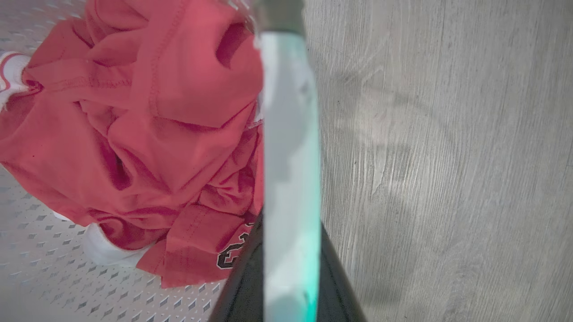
The point at 518,80 is how far from the camera?
Answer:
255 mm.
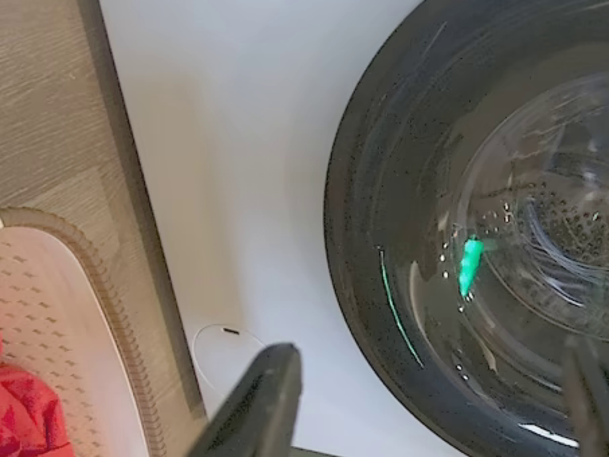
The point at 137,444 is how far from the camera?
Answer:
527 mm.
